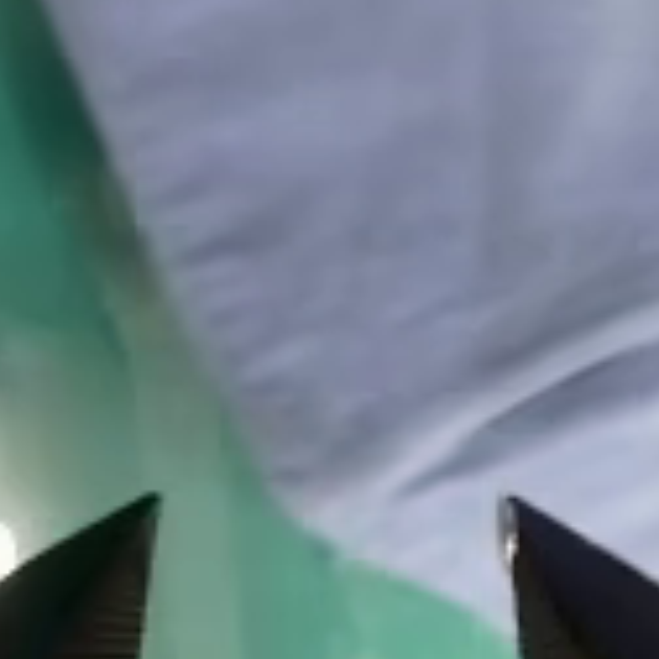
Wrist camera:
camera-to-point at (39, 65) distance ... 14.2 cm
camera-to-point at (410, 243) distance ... 16.7 cm
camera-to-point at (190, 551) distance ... 18.8 cm
